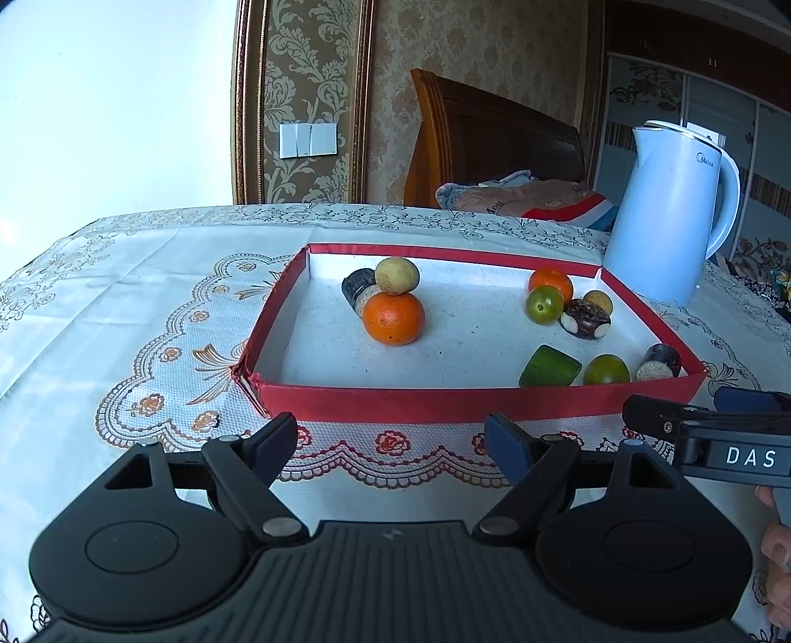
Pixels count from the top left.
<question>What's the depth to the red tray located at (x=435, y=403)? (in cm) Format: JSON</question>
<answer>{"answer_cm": 19.0}</answer>
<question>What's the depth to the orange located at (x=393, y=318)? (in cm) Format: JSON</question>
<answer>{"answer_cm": 24.8}</answer>
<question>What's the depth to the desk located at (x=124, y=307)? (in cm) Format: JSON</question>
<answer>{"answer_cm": 28.4}</answer>
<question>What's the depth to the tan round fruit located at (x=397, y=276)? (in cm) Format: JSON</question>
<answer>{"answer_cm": 24.6}</answer>
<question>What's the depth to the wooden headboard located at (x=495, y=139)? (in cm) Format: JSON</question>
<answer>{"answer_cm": 136.8}</answer>
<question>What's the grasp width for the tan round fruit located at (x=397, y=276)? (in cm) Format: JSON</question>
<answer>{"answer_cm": 3.0}</answer>
